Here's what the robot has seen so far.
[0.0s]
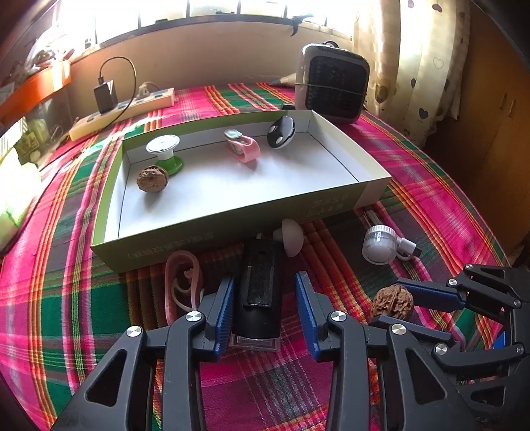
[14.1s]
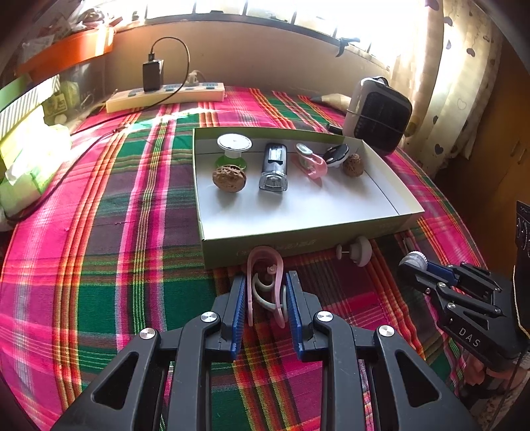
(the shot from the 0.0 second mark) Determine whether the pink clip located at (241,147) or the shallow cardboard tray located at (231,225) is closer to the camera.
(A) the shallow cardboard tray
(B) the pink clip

A

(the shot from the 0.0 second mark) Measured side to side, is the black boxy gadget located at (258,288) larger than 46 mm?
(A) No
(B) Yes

A

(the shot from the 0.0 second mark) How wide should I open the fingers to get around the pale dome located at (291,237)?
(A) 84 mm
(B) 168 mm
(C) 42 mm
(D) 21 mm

D

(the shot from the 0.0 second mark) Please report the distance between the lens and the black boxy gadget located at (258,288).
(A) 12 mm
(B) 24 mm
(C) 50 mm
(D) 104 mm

D

